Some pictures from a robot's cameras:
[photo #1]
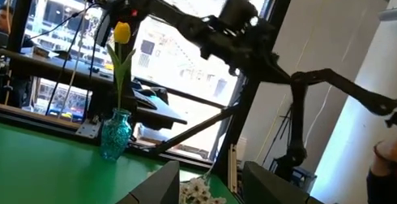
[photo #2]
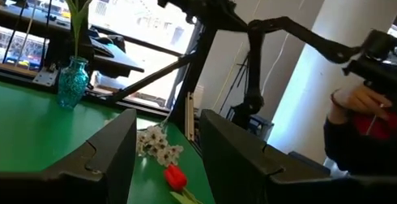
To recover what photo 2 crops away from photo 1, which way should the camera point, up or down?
up
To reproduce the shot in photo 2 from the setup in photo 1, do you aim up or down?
down
